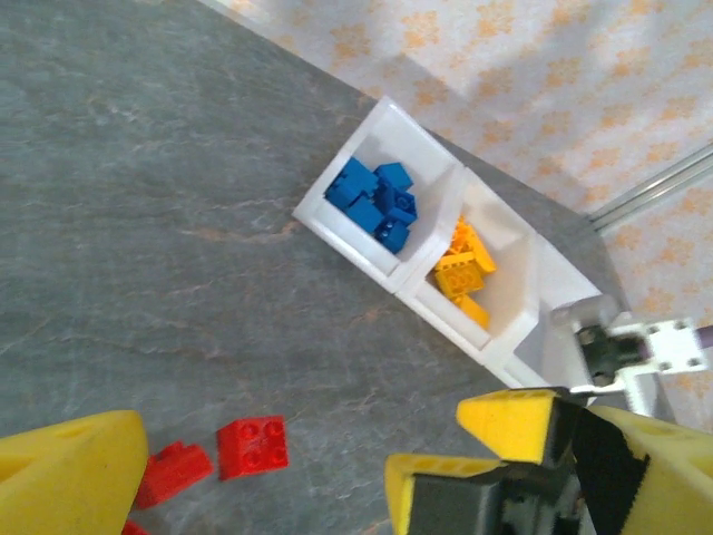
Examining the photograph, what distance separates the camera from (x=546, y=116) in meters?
0.69

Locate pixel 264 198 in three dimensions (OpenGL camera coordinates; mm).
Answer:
(-81, 66, -413)

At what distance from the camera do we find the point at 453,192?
458 millimetres

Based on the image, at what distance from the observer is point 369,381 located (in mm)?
383

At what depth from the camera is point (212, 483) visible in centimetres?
27.7

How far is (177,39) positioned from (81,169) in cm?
20.6

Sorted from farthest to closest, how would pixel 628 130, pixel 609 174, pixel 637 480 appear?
1. pixel 609 174
2. pixel 628 130
3. pixel 637 480

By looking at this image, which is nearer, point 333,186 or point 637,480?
point 637,480

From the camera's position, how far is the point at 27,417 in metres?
0.24

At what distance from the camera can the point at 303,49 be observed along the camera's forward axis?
22.39 inches

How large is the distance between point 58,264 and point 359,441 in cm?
25.2

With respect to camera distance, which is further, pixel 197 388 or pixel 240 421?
pixel 197 388

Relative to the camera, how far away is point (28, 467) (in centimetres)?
6.9

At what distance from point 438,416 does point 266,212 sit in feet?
0.81

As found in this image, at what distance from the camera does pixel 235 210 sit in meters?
0.39

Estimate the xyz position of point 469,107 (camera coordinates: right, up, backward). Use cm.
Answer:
(18.3, 24.9, -67.4)

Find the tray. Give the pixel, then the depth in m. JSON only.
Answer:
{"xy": [379, 117], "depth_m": 0.465}

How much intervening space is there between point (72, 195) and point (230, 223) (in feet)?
0.38

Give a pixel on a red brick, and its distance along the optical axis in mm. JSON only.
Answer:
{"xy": [253, 447], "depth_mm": 264}
